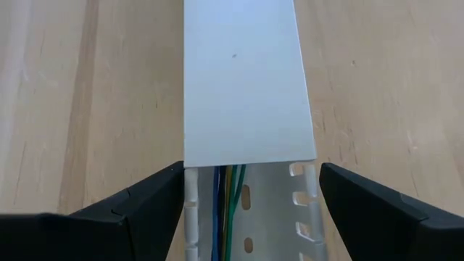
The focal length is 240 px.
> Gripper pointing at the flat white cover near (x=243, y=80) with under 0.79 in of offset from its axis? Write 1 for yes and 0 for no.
0
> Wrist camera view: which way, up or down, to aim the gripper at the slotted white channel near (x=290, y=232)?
Down.
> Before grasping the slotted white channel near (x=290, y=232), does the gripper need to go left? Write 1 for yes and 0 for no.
0
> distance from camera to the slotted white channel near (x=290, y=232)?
5 in.
